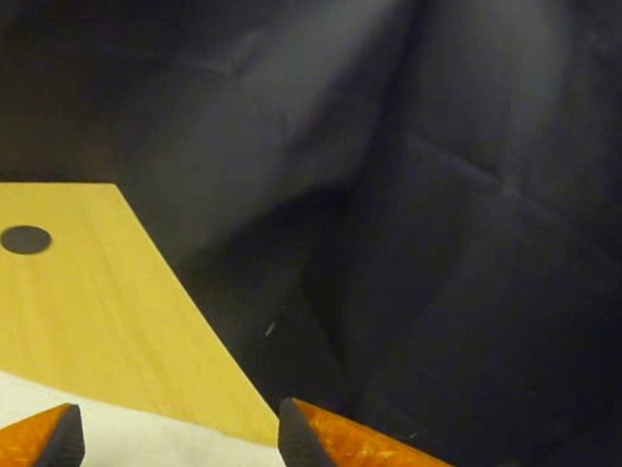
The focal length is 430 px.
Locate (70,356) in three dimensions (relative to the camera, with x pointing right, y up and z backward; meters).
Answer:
(-0.165, -0.103, -0.246)

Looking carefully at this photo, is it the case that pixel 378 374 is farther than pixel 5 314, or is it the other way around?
pixel 378 374

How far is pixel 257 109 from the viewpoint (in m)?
0.571

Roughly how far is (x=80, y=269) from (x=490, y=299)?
50.6 centimetres

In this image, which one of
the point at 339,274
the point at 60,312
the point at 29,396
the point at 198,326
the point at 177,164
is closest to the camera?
the point at 29,396

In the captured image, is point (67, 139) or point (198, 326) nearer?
point (198, 326)

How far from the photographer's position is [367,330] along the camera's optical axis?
0.623 metres

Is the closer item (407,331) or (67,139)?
(67,139)

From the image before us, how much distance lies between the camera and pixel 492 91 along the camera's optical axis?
0.528 metres

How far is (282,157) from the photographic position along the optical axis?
61.7 cm

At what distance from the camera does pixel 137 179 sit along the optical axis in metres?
0.534

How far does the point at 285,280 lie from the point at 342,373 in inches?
8.22

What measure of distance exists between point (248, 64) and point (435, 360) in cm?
53.5

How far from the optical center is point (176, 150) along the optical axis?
544 millimetres

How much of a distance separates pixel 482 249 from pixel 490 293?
0.221ft

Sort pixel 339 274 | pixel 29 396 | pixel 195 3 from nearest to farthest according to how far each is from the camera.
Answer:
1. pixel 29 396
2. pixel 195 3
3. pixel 339 274

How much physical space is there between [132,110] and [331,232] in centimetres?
37.4

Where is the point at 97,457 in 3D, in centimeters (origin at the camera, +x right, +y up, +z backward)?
(-10.9, -14.8, -18.1)

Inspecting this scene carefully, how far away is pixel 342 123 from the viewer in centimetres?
63.4

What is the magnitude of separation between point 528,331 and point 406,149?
0.344m

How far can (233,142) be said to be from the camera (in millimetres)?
577

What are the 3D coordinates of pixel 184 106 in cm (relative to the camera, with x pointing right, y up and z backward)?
(-16.4, 19.6, -51.8)

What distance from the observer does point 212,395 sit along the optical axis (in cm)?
26.7
